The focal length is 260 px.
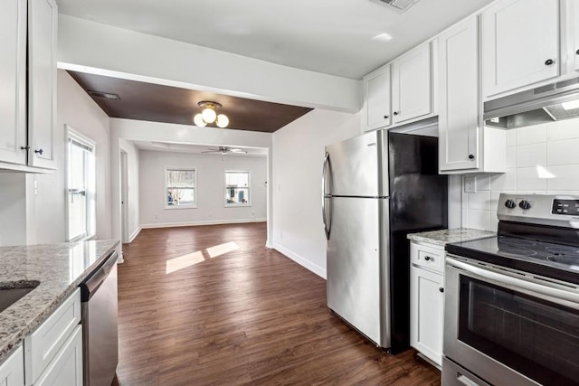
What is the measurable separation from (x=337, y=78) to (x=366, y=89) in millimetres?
342

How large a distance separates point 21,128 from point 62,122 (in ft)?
5.66

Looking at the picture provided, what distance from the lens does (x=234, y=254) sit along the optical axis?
16.5 ft

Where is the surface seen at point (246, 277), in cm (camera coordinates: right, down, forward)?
(-62, 122, 373)

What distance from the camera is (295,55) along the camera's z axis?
241cm

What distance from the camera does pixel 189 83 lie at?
2211mm

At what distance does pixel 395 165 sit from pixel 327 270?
128cm

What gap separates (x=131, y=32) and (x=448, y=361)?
323 cm

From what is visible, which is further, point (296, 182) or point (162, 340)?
point (296, 182)

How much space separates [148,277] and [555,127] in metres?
4.59

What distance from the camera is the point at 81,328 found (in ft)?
3.84

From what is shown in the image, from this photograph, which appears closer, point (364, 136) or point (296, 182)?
point (364, 136)

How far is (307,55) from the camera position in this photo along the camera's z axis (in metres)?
2.41

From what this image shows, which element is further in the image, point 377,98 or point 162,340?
point 377,98

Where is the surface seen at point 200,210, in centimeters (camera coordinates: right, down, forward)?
(-301, 58, 879)

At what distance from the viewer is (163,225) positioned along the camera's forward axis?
8.30 m

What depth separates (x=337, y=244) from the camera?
250 centimetres

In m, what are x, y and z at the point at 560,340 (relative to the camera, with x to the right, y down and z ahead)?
(1.23, 0.67, 1.18)

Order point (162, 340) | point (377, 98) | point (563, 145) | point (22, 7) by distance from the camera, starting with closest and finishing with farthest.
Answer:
point (22, 7) → point (563, 145) → point (162, 340) → point (377, 98)

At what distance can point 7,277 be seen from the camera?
112 cm

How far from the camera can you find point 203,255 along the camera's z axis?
495 cm

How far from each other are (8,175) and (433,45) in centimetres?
331

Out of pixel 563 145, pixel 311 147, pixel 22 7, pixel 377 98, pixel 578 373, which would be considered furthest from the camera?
pixel 311 147
